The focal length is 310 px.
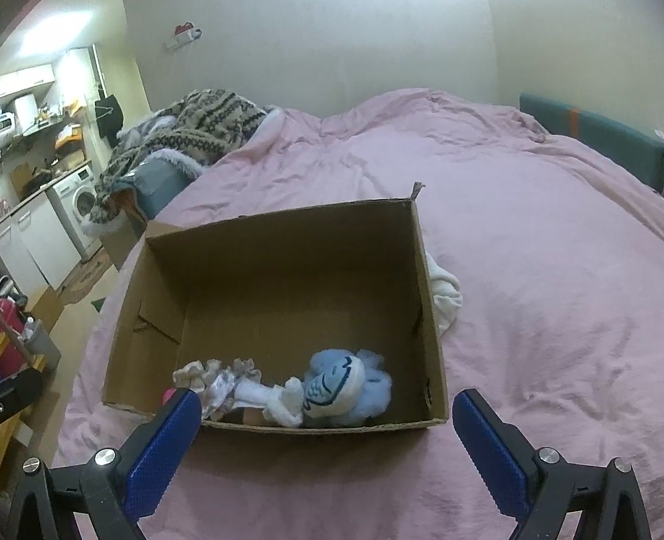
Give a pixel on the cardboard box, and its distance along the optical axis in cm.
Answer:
(282, 278), 35.6 cm

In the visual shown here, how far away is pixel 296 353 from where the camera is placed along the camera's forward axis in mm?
300

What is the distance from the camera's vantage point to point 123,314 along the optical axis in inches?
9.67

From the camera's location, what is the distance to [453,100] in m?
1.210

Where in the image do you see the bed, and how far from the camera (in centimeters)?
(554, 259), 37.4 centimeters

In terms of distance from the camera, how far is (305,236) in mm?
297

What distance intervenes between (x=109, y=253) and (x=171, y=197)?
472 millimetres

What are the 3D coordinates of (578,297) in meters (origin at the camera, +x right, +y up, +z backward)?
(0.320, -0.025, -0.299)

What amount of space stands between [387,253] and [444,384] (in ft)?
0.552

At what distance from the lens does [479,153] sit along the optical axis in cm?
87.8

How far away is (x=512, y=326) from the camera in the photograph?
29.8cm

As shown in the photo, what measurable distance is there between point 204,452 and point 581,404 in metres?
0.363

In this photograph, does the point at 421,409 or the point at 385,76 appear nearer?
the point at 421,409

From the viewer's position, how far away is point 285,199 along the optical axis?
700 millimetres

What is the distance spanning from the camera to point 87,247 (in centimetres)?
217.6

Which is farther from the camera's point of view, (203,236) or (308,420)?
(203,236)

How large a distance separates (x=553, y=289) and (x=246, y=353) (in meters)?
0.389

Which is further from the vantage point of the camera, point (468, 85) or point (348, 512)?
point (468, 85)

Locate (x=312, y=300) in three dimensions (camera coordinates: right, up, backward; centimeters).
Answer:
(-2.1, -3.3, -33.3)
